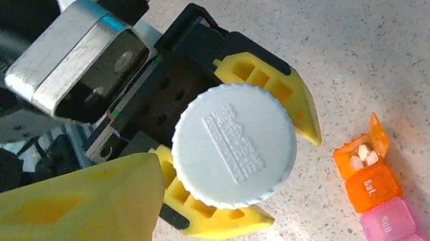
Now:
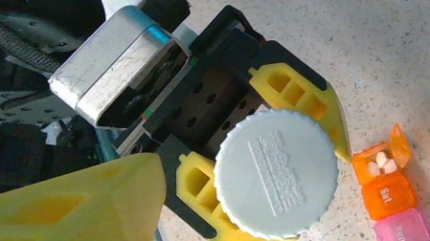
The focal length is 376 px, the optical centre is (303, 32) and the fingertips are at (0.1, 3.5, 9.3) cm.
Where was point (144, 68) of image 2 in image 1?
[100, 56]
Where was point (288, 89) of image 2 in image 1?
[253, 76]
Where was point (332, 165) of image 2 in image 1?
[288, 131]
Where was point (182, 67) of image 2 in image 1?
[147, 64]
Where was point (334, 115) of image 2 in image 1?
[300, 98]
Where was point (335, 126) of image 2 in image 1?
[301, 109]
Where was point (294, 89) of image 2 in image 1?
[259, 76]
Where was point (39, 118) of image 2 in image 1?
[9, 136]
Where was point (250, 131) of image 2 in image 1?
[203, 108]
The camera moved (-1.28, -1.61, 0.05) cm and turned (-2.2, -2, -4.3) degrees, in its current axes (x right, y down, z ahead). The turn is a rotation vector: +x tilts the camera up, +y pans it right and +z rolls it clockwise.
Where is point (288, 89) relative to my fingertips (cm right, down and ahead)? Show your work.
In image 1: (253, 76)
Lens distortion: small
Without the rotation = (253, 76) rotated by (2.2, 2, 4.3) degrees = (264, 58)
Disparity in y = 58 - 89 = -31 px
Pixels from centre = 58 - 32 = 26 px
Depth = (focal length × move down - pixels from centre × move ahead) / disparity = (376 × (-1.61) - 26 × 0.05) / (-31) = (-605.36 - 1.3) / (-31) = -606.66 / (-31) = 19.6 cm
Right of the camera = (x - centre x) × depth / focal length = (288 - 303) × 19.6 / 376 = -0.8 cm
Down from the camera = (y - centre y) × depth / focal length = (89 - 32) × 19.6 / 376 = 3.0 cm
From the fingertips = (right, down, depth) - fingertips = (-0.8, 3.0, 19.6) - (0.1, 3.5, 9.3) = (-0.9, -0.5, 10.3) cm
Is that point where the fingertips would close? no
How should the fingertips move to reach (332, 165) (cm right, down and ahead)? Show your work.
In image 1: (288, 131)
Lens distortion: small
Without the rotation = (288, 131) rotated by (2.2, 2, 4.3) degrees = (294, 115)
Disparity in y = 115 - 165 = -50 px
Pixels from centre = 115 - 32 = 83 px
Depth = (focal length × move down - pixels from centre × move ahead) / disparity = (376 × (-1.61) - 83 × 0.05) / (-50) = (-605.36 - 4.15) / (-50) = -609.51 / (-50) = 12.2 cm
Right of the camera = (x - centre x) × depth / focal length = (332 - 303) × 12.2 / 376 = 0.9 cm
Down from the camera = (y - centre y) × depth / focal length = (165 - 32) × 12.2 / 376 = 4.3 cm
From the fingertips = (right, down, depth) - fingertips = (0.9, 4.3, 12.2) - (0.1, 3.5, 9.3) = (0.8, 0.8, 2.9) cm
Is that point where the fingertips would close? no
